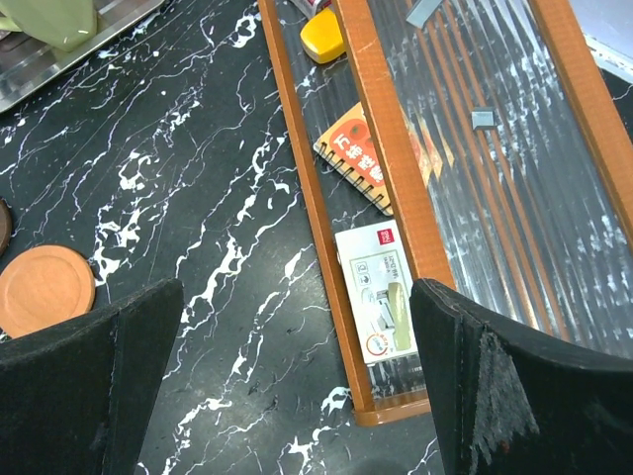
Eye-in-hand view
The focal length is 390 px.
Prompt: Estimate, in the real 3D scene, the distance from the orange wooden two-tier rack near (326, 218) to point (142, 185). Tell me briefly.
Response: Best guess: 0.184 meters.

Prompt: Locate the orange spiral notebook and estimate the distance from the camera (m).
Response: (361, 159), 0.369 meters

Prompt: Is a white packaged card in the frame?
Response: Yes.

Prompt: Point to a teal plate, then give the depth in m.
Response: I can't find the teal plate in this picture.

